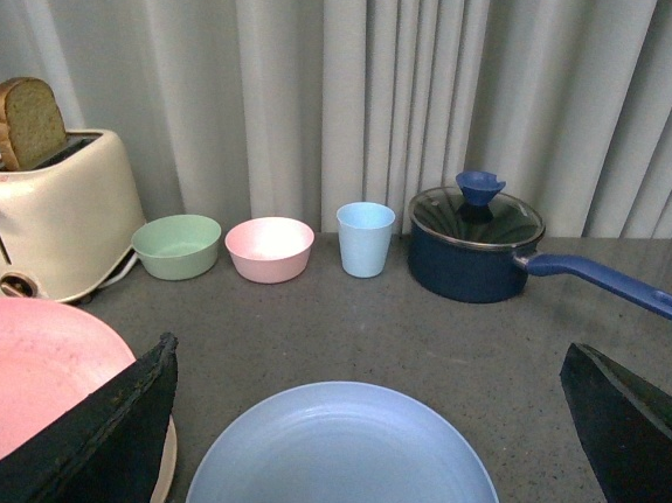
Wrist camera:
(1) If we only count the gripper's forward direction, how far is the pink plate located at [30, 356] from the fingertips?
Solution: 20.7cm
(2) How far should the fingers shift up or down, in the wrist frame, to be in line with the pink plate located at [30, 356]?
Solution: Down: 19.4cm
(3) Relative to the hand, does the pink plate located at [30, 356] fall on the left or right?
Solution: Left
